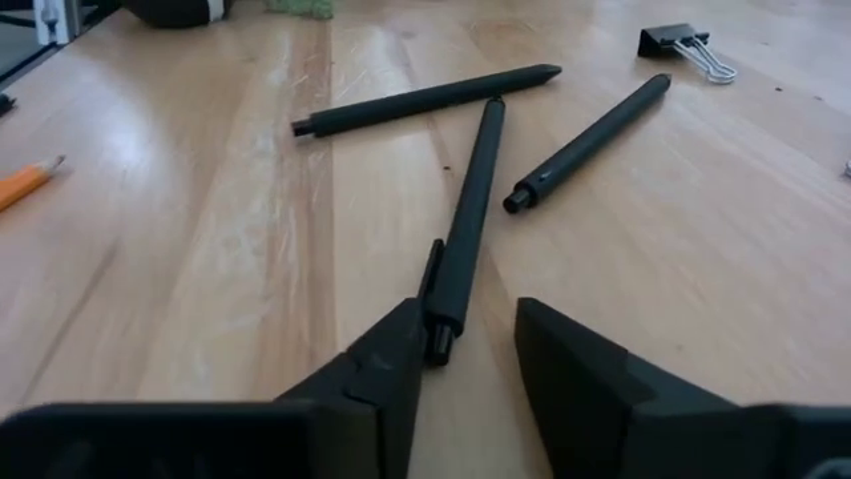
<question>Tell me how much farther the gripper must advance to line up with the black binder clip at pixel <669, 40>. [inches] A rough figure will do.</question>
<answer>Roughly 6 inches</answer>
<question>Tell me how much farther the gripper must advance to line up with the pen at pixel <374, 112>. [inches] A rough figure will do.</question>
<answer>Roughly 4 inches</answer>
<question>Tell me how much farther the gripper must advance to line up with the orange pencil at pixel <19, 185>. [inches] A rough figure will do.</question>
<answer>Roughly 2 inches</answer>
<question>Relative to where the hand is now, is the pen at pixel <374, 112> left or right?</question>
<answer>Left</answer>
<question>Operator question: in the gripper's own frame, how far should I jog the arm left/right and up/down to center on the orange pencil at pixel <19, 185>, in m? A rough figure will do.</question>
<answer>Left by 0.16 metres, up by 0.02 metres</answer>
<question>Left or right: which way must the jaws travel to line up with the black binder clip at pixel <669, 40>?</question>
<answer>Right</answer>
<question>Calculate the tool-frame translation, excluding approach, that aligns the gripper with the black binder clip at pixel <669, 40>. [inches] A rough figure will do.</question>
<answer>Right by 5 inches, up by 3 inches</answer>
